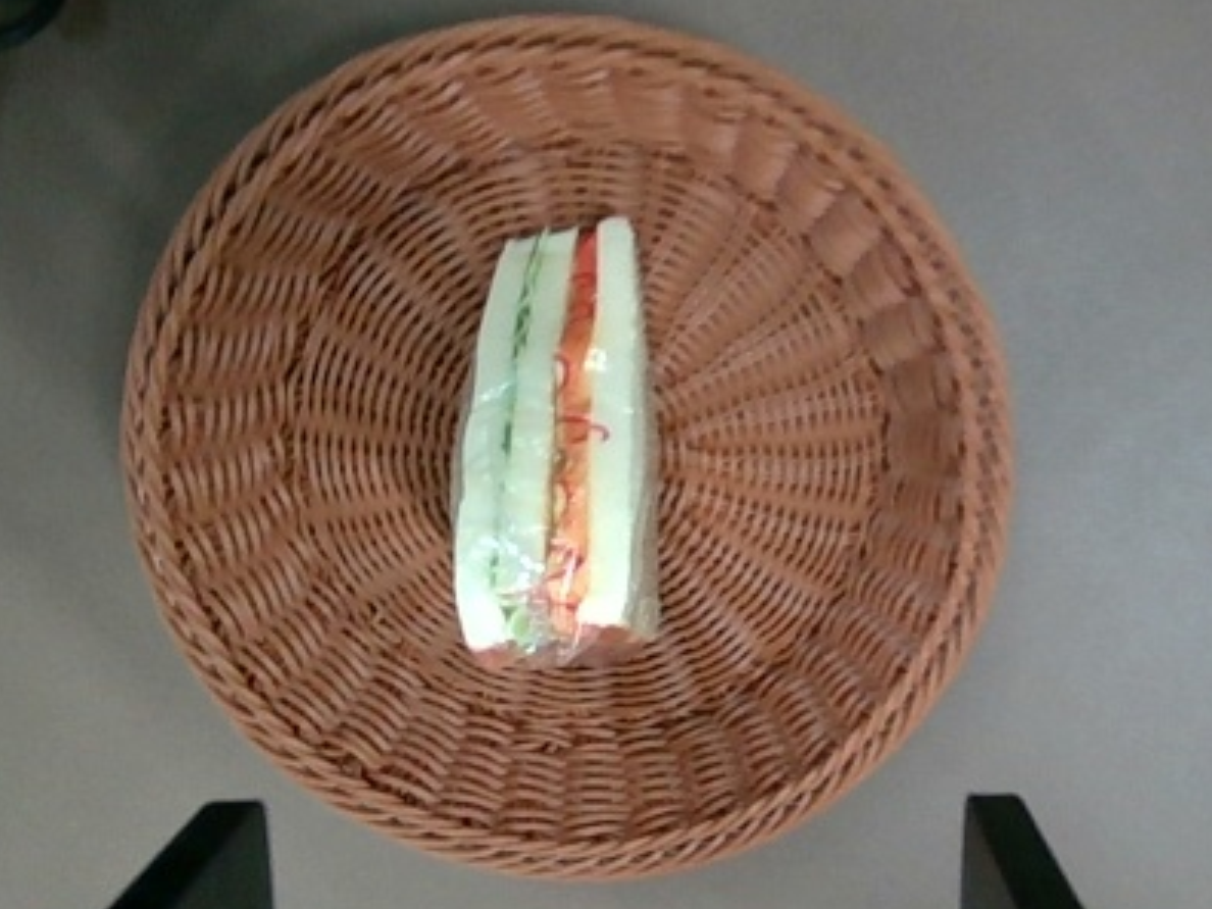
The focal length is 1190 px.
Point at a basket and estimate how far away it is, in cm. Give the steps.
Position in the image: (824, 261)
Edge pixels: (120, 446), (1011, 446)
Size in pixels = 1011 - 120 = 891 px
Real size ~ 29.6 cm
Depth = focal length * real size / size in pixels = 1190 * 29.6 / 891 = 39.5 cm
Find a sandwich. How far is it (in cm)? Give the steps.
Position in the image: (555, 445)
Edge pixels: (456, 443), (652, 439)
Size in pixels = sqrt((652 - 456)**2 + (443 - 439)**2) = 196 px
Real size ~ 5.9 cm
Depth = focal length * real size / size in pixels = 1190 * 5.9 / 196 = 35.8 cm
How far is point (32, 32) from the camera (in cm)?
40.7
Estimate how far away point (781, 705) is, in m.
0.442
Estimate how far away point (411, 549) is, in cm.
44.0
